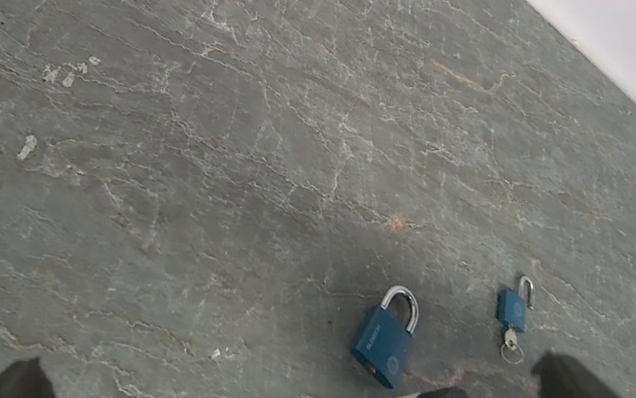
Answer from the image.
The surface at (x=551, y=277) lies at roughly 49 cm from the camera.
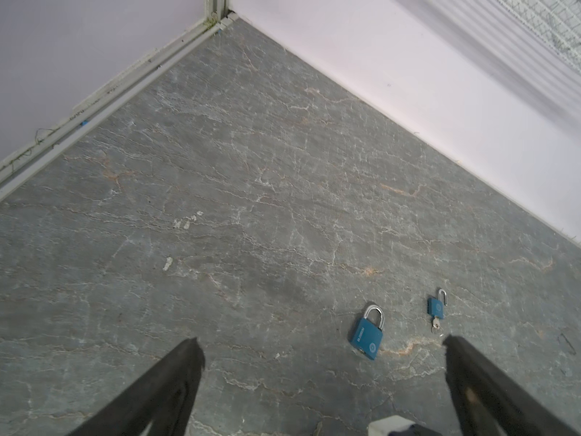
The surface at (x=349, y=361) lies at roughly 31 cm from the camera.
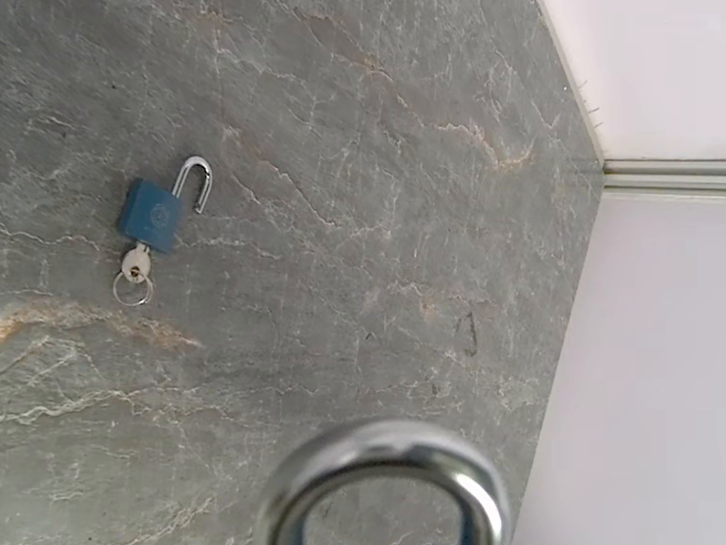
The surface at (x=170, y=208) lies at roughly 30 cm from the camera.
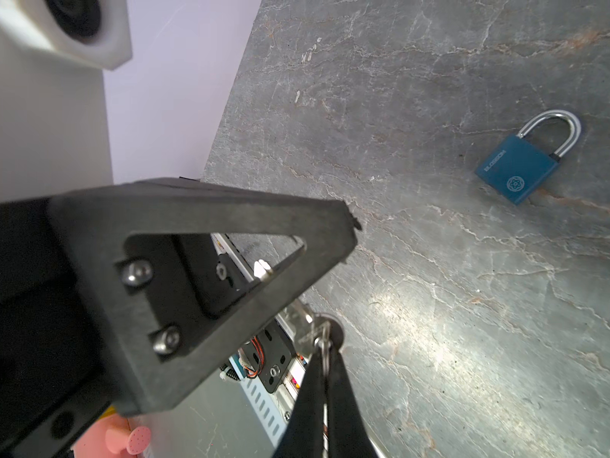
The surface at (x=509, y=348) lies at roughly 18 cm from the camera.
